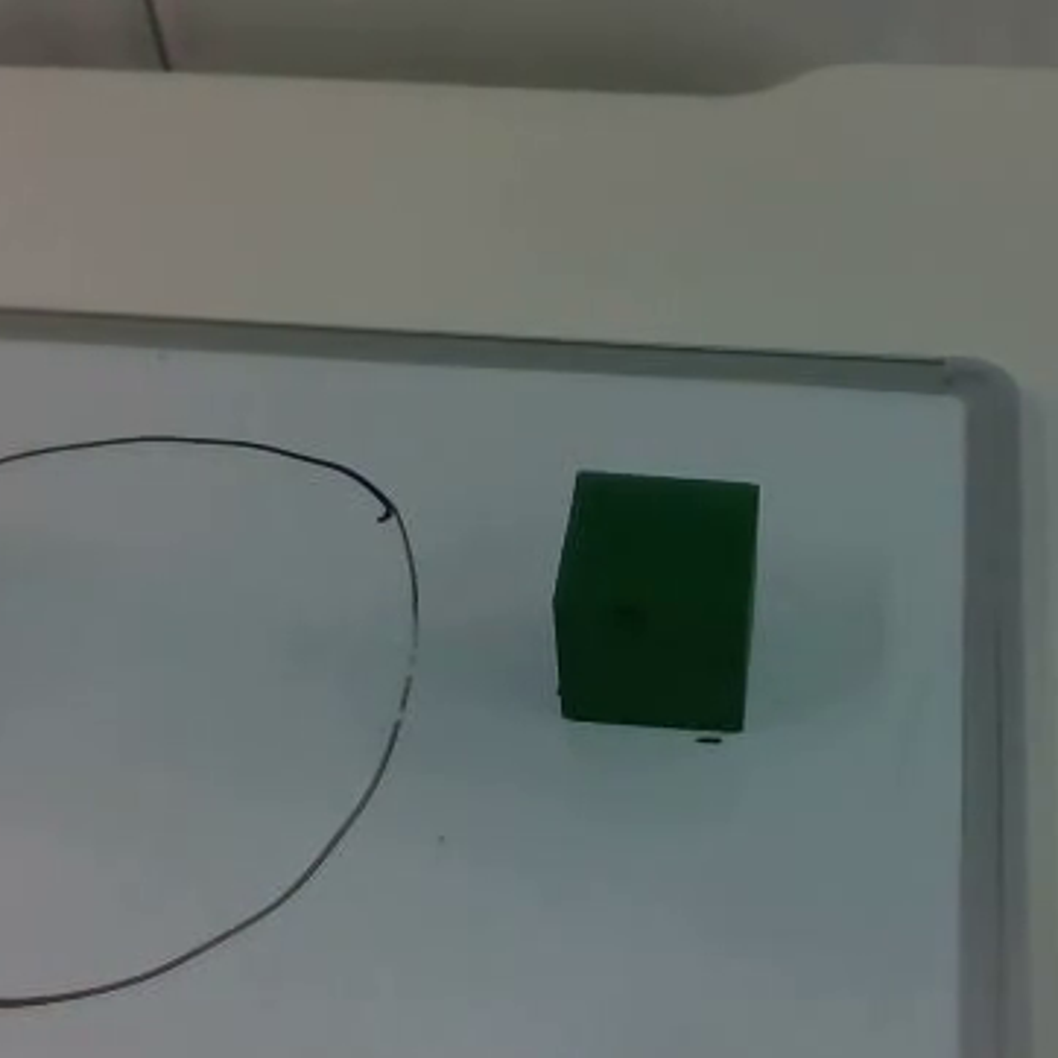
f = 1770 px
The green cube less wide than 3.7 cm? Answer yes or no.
No

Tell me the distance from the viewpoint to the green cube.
45.3 cm

